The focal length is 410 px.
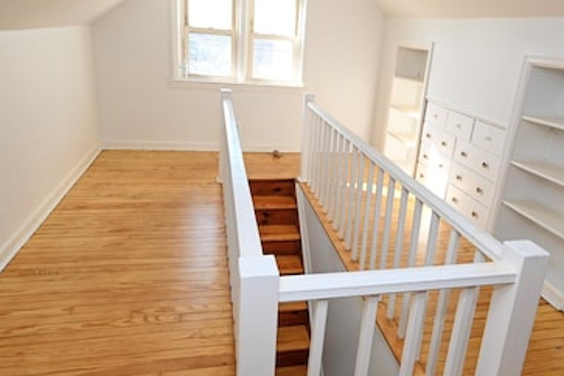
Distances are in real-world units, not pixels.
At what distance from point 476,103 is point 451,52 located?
624mm

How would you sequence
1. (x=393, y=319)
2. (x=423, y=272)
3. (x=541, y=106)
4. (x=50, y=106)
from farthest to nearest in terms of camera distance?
(x=50, y=106) → (x=541, y=106) → (x=393, y=319) → (x=423, y=272)

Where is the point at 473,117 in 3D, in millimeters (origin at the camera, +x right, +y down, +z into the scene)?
(1514, -562, 3058)

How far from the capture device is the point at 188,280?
2515 mm

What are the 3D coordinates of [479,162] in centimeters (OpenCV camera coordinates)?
(151, -20, 298)

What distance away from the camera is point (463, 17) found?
3.18 m

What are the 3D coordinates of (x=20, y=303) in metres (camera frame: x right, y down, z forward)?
(-1.33, 0.58, 2.30)

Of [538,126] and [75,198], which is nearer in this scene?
[538,126]

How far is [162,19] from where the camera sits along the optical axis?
4356 millimetres

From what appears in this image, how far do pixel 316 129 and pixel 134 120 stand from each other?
2.48 metres

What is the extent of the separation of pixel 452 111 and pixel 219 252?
222cm

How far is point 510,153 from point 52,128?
342 centimetres

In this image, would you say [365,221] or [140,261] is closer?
[365,221]

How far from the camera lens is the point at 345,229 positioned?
2667 mm

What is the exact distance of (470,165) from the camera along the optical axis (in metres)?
3.09

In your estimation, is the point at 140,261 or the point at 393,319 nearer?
the point at 393,319

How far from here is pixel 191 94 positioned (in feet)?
15.3

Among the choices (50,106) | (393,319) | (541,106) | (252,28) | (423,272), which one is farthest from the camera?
(252,28)

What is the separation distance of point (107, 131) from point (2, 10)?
2668 mm

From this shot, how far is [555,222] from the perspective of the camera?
7.96ft

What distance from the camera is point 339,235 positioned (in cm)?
272

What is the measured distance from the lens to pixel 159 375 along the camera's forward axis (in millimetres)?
1859

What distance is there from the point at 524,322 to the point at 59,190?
3463 mm
